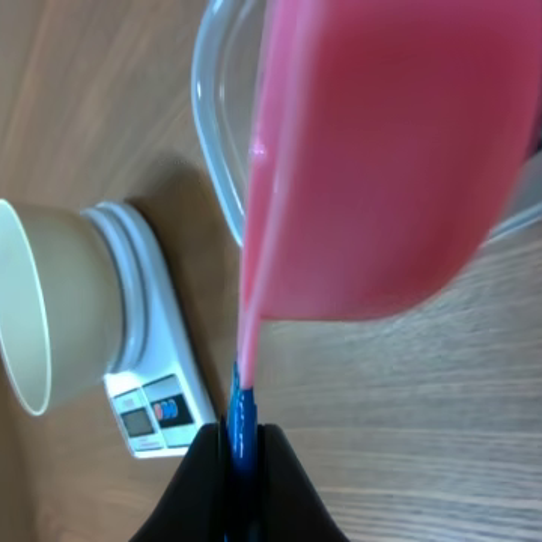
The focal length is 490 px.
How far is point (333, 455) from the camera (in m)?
0.27
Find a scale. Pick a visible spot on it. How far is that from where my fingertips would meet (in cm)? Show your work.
Where the fingertips would meet: at (242, 449), depth ~ 9.5 cm
Scale: at (155, 390), depth ~ 38.5 cm
Forward = object depth - fingertip depth = 38.5 - 9.5 = 29.0 cm
Right of the fingertips ~ -6.9 cm
Down from the fingertips ~ 6.0 cm
Distance = sqrt(forward**2 + right**2 + down**2) = sqrt(29.0**2 + (-6.9)**2 + 6.0**2) = 30.4 cm
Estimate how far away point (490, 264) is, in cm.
18.6
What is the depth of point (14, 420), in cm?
99.4
